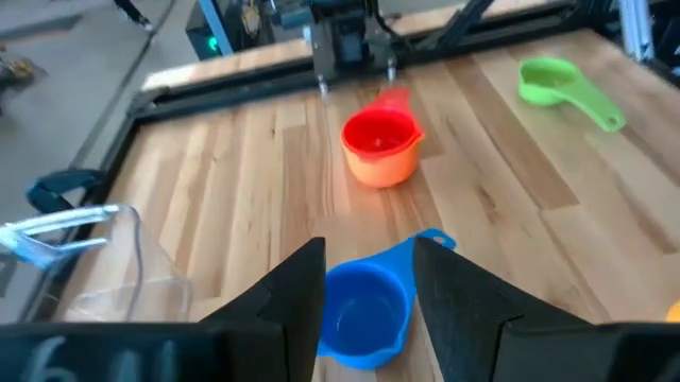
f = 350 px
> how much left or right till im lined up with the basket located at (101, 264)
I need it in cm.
left: 28 cm
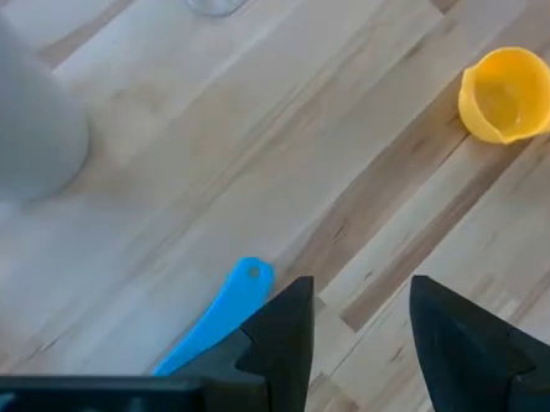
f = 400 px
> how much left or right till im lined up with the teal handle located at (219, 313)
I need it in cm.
left: 9 cm
